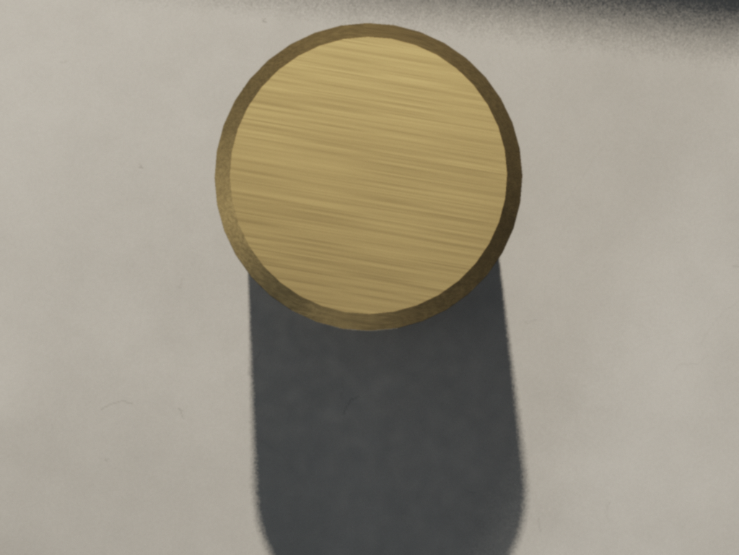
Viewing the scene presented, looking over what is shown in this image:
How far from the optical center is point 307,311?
1.363 feet

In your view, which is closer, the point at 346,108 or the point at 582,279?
the point at 346,108

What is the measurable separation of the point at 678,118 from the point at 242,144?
0.166 meters

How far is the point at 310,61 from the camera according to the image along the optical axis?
414 millimetres

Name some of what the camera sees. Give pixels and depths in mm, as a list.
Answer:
- can (368, 177): 414 mm

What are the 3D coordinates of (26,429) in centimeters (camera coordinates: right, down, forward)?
(-10.3, 4.6, 52.2)

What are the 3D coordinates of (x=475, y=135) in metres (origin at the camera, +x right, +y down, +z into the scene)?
(0.025, -0.034, 0.414)

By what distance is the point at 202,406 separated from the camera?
522mm

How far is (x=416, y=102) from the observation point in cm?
41.4

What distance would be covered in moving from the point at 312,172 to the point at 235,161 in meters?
0.018

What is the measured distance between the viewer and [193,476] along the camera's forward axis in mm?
522

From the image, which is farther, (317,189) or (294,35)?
(294,35)

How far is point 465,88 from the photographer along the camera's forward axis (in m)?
0.414

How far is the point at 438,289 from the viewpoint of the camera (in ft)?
1.355

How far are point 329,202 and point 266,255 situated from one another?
0.064ft

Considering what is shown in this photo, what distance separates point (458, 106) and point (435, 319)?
0.398 ft

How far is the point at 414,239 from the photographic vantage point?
1.356ft
